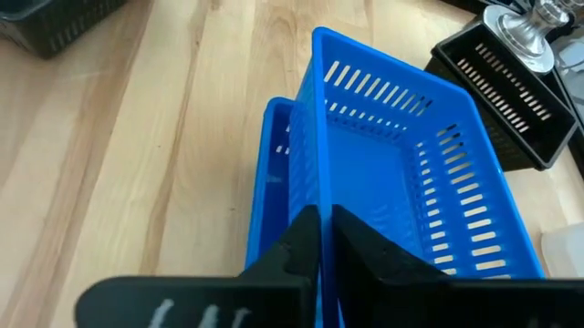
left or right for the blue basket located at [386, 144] right
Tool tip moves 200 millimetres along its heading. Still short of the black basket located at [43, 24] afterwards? no
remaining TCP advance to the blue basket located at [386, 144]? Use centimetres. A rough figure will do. about 11 centimetres
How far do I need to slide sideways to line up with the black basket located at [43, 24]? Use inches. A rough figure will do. 7 inches left
